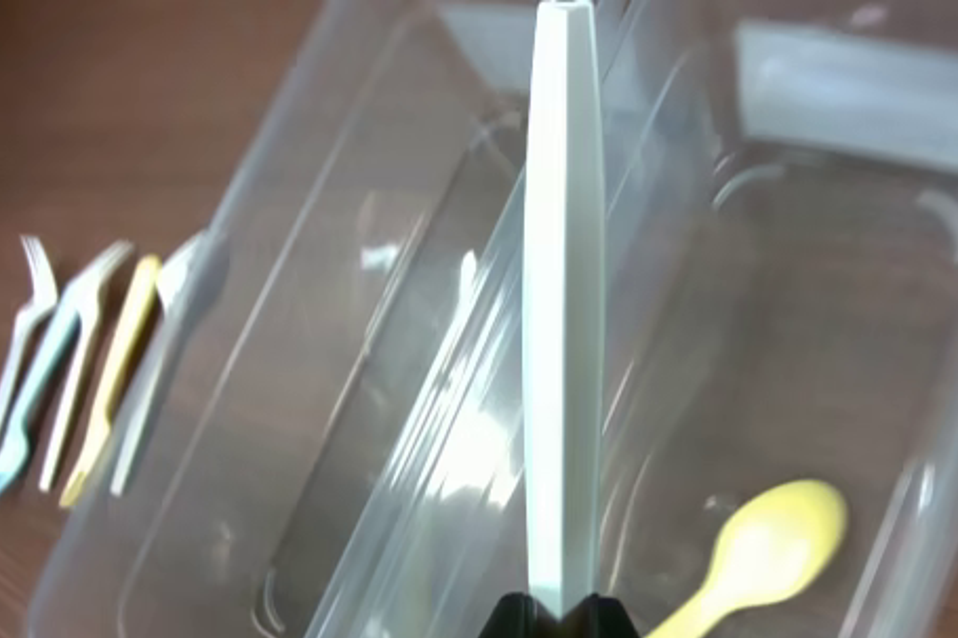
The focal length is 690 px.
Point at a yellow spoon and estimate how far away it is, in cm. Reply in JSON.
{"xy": [756, 559], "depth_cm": 21.9}
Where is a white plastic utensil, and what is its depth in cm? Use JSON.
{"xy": [567, 316], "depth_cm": 9.4}
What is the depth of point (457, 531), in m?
0.304
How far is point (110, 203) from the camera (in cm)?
47.7
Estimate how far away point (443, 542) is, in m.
0.305
